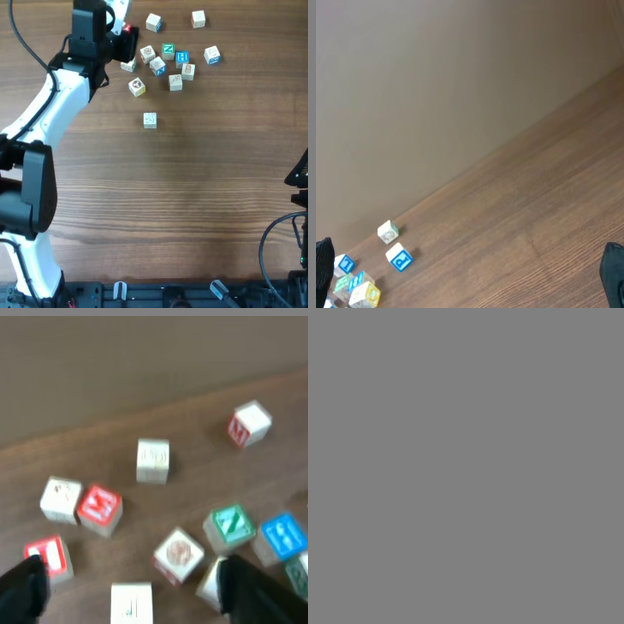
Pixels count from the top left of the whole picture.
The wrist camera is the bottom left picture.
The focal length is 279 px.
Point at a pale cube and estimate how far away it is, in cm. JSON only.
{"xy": [61, 499], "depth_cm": 24.3}
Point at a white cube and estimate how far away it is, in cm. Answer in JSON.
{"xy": [132, 603], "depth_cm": 20.2}
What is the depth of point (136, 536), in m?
0.257
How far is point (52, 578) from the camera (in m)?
0.217
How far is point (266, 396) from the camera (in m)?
0.350
